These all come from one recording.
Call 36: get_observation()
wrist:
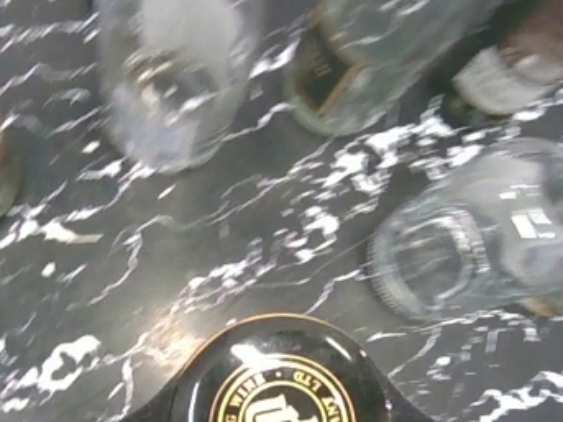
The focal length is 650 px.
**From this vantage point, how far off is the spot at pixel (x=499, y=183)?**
Its depth is about 0.362 meters.

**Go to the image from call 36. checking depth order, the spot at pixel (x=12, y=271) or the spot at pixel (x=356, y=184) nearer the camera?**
The nearer one is the spot at pixel (x=12, y=271).

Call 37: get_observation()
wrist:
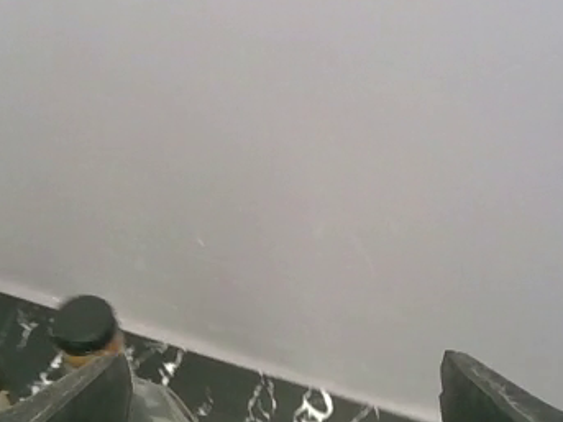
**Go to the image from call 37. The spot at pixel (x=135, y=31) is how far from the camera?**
Estimated at 0.402 meters.

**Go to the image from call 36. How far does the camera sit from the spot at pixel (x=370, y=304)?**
That's 0.472 meters.

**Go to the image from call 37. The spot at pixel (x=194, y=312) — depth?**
It's 0.560 meters away.

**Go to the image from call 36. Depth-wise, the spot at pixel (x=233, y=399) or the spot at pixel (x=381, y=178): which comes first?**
The spot at pixel (x=233, y=399) is the nearer one.

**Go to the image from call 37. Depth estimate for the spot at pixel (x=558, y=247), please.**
Around 0.398 meters.

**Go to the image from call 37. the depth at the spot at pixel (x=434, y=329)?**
Approximately 0.480 meters.

